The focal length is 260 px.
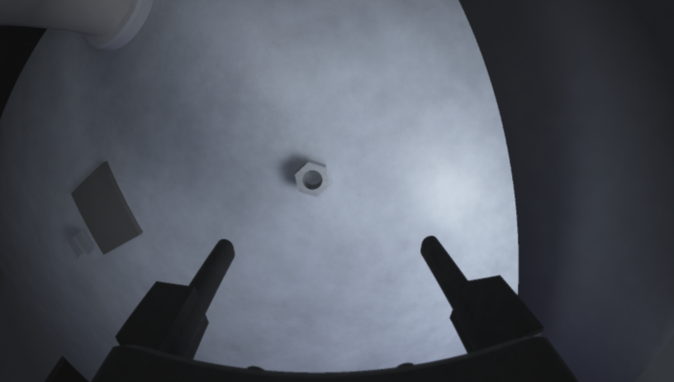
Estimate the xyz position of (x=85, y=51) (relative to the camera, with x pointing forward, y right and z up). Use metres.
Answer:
(0.154, -0.276, 0.154)

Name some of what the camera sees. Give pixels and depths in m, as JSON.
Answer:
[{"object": "nut", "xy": [308, 187], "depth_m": 0.212}, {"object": "tile", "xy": [106, 209], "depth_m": 0.205}]

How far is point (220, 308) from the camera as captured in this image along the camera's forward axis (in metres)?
0.26

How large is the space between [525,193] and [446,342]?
25.4 cm

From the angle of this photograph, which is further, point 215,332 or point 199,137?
point 215,332

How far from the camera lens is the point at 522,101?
25.0 cm

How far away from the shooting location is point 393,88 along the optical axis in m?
0.20

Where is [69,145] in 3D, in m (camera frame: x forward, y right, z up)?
(0.183, -0.318, 0.055)

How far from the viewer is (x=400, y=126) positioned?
0.21m

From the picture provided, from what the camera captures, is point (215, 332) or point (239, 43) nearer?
point (239, 43)

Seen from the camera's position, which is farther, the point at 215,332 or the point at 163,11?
the point at 215,332

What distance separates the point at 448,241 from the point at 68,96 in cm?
46.5

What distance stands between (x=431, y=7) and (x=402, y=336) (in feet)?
1.23

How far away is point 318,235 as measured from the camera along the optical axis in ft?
0.78

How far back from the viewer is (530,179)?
0.972 ft

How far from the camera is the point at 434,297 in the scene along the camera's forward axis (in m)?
0.27

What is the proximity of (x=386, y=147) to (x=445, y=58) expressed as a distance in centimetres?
9.9

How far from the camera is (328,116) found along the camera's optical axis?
20.4 centimetres
